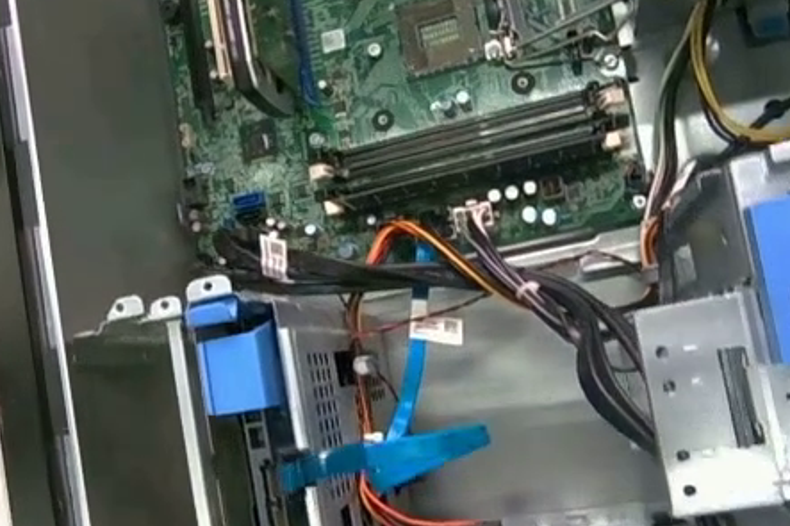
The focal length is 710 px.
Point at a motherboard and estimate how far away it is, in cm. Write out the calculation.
Pixel: (393, 52)
Opposite edges: (173, 79), (619, 48)
Size in the image = √((619 - 173)² + (79 - 48)²) = 447 px
Physical size ≈ 24.9 cm
Distance from the camera = focal length × physical size / size in the image = 710 × 24.9 / 447 = 39.6 cm
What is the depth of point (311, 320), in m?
0.285
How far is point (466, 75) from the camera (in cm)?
37.0
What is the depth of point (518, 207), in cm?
35.9
